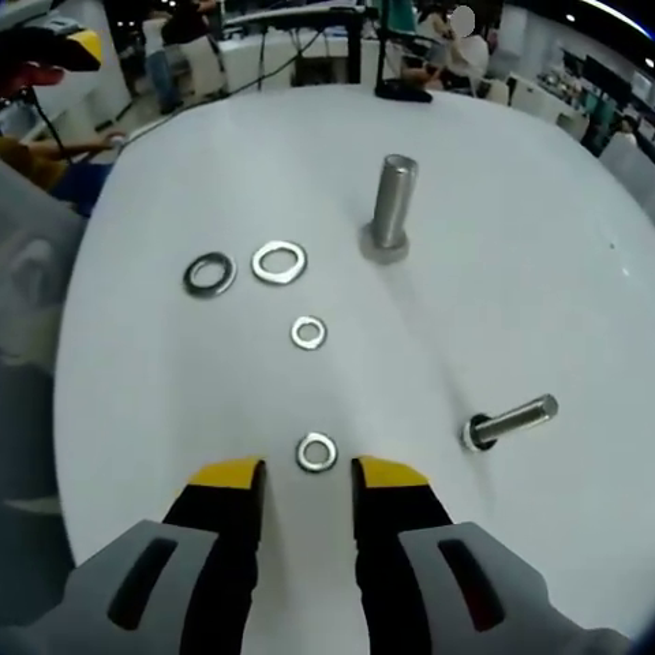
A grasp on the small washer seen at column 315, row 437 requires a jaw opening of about 1.7 cm.
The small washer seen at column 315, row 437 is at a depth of 12.3 cm.
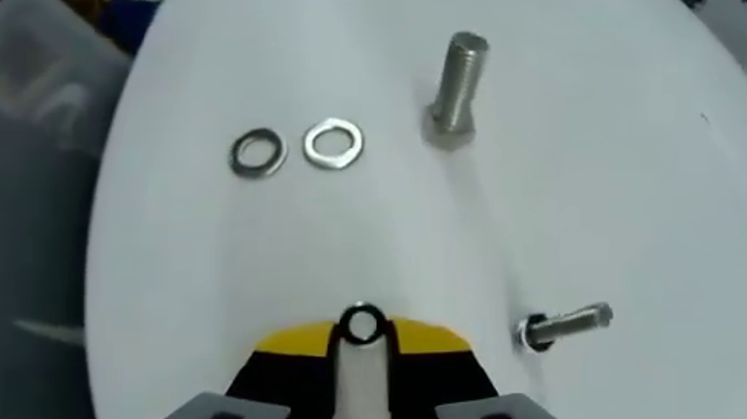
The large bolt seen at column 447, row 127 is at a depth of 17.2 cm.
